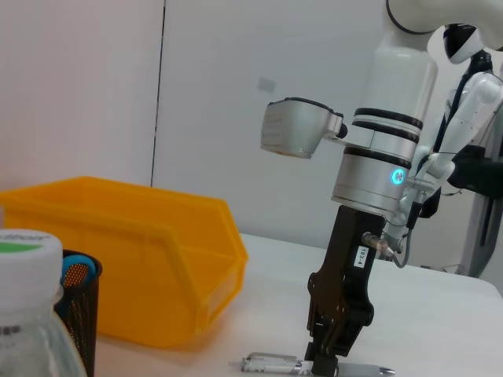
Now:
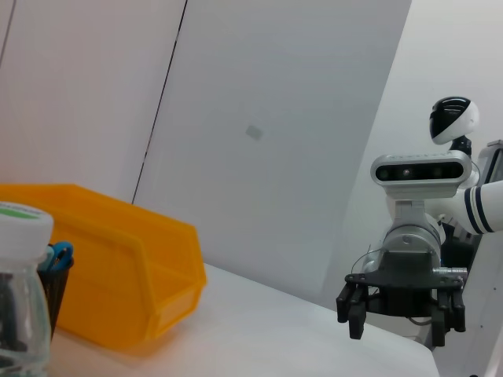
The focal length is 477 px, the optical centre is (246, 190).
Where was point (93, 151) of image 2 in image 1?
[100, 136]
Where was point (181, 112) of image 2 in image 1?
[184, 78]
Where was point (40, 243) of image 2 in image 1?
[51, 278]
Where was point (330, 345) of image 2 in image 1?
[389, 299]
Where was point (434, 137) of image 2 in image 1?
[450, 56]
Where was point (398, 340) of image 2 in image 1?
[458, 280]
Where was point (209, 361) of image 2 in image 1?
[267, 343]
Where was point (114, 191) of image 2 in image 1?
[130, 174]
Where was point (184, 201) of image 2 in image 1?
[204, 172]
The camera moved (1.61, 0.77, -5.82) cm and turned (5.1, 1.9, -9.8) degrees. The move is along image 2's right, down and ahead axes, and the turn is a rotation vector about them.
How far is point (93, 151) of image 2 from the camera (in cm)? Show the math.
Match in image 1: (100, 136)
Lens distortion: small
With the camera's turn undone = (100, 136) rotated by (-5.1, -1.9, 9.8) degrees = (92, 153)
Disparity in y = 153 - 151 = 2 px, too small to triangulate
Depth ~ 77.4 cm
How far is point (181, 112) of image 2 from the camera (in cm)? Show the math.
Match in image 1: (184, 78)
Lens distortion: small
With the camera's turn undone = (184, 78) rotated by (-5.1, -1.9, 9.8) degrees = (185, 111)
Disparity in x = 185 - 181 = 4 px, too small to triangulate
Depth ~ 92.5 cm
